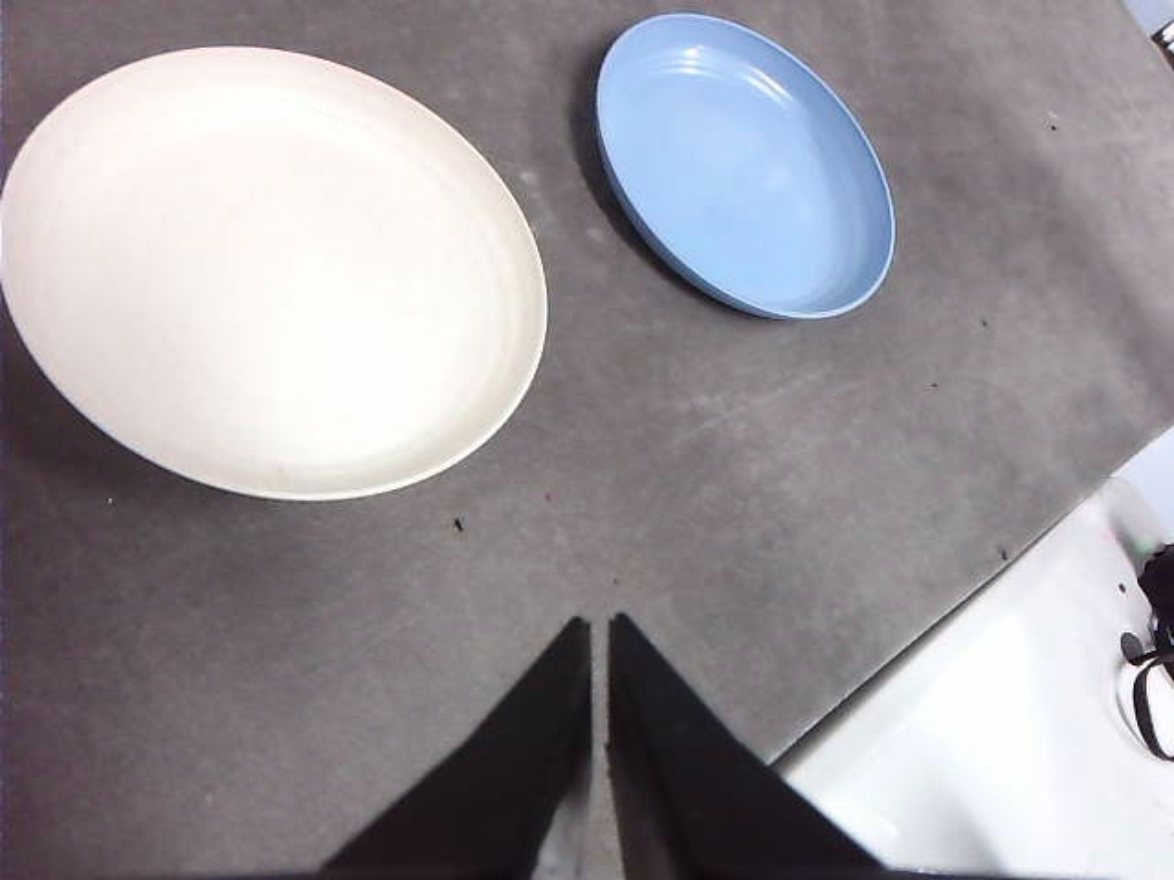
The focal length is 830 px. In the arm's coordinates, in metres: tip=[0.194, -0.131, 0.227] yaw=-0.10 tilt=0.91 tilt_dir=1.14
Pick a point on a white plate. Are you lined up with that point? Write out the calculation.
White plate: pixel (270, 274)
Going straight down, the gripper lands at: (375, 782)
Error right in the picture ≈ -0.069 m
Error up in the picture ≈ 0.190 m
Picture right, in the arm's axes = (cos(yaw), sin(yaw)) = (cos(-0.10), sin(-0.10)) = (0.995, -0.100)
Picture up, in the arm's axes = (-sin(yaw), cos(yaw)) = (0.100, 0.995)
Move = error right × picture right + error up × picture up = -0.069 × (0.995, -0.100) + 0.190 × (0.100, 0.995) = (-0.050, 0.196) m
Target = tip + move = (0.194, -0.131) + (-0.050, 0.196) = (0.144, 0.065) m
Distance to move = √((-0.050)² + 0.196²) = 0.202 m
Lined up (within 0.02 m)? 0.202 ≥ 0.02, so no
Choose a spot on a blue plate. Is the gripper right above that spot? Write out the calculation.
Blue plate: pixel (743, 169)
Going straight down, the gripper lands at: (375, 782)
Error right in the picture ≈ 0.172 m
Error up in the picture ≈ 0.346 m
Picture right, in the arm's axes = (cos(yaw), sin(yaw)) = (cos(-0.10), sin(-0.10)) = (0.995, -0.100)
Picture up, in the arm's axes = (-sin(yaw), cos(yaw)) = (0.100, 0.995)
Move = error right × picture right + error up × picture up = 0.172 × (0.995, -0.100) + 0.346 × (0.100, 0.995) = (0.206, 0.327) m
Target = tip + move = (0.194, -0.131) + (0.206, 0.327) = (0.400, 0.196) m
Distance to move = √(0.206² + 0.327²) = 0.386 m
Lined up (within 0.02 m)? 0.386 ≥ 0.02, so no
